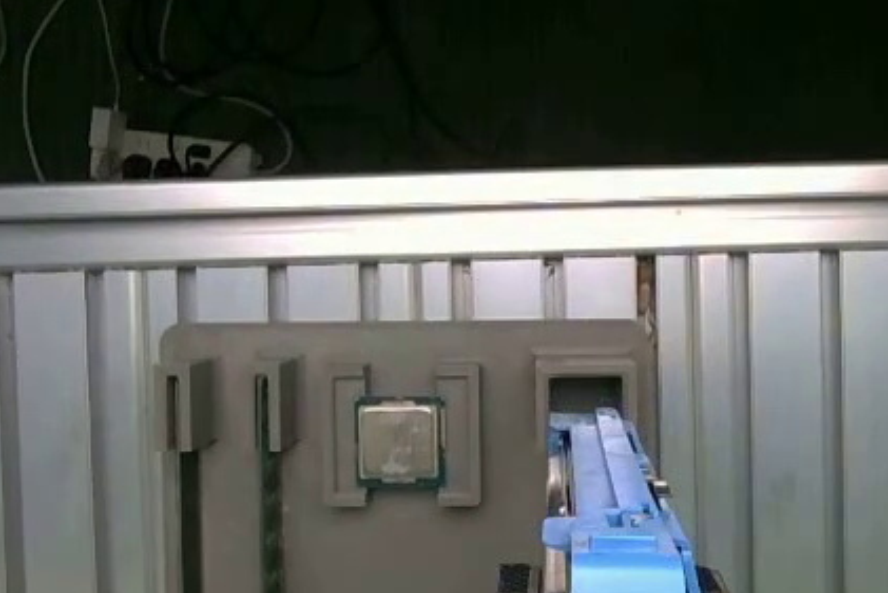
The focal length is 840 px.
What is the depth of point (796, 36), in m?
1.193
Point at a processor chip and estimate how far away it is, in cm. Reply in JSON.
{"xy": [397, 429], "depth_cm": 34.1}
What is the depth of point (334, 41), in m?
1.195
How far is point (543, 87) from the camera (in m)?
1.193
